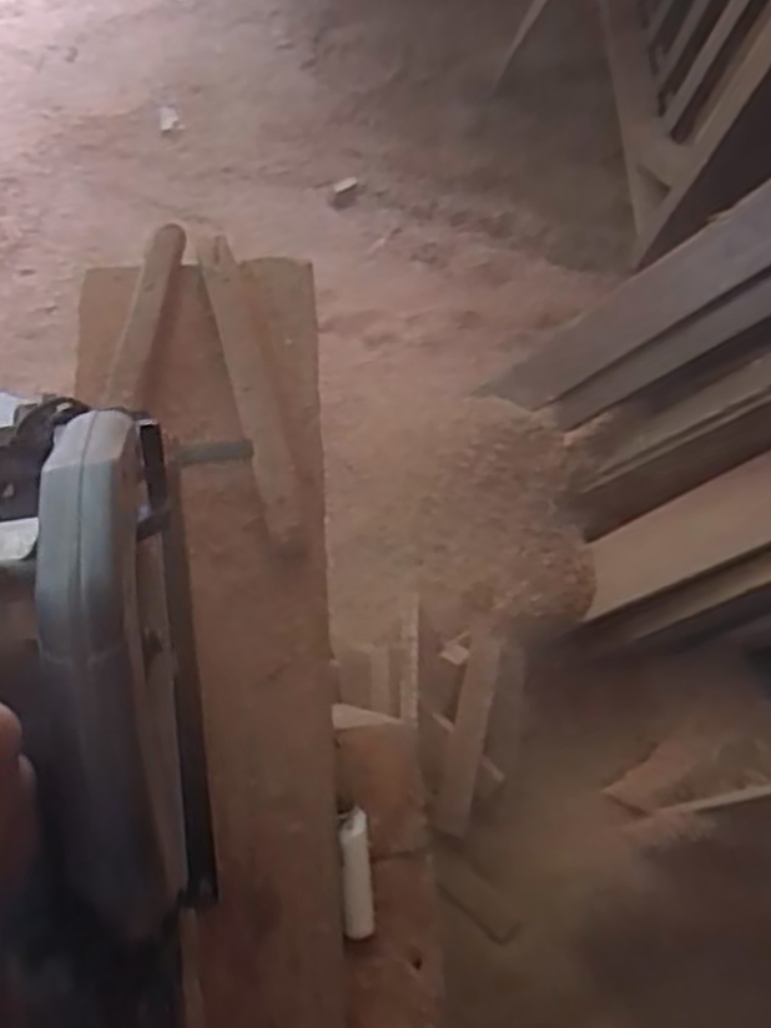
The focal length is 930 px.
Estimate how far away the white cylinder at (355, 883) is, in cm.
51.7
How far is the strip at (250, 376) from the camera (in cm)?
60.0
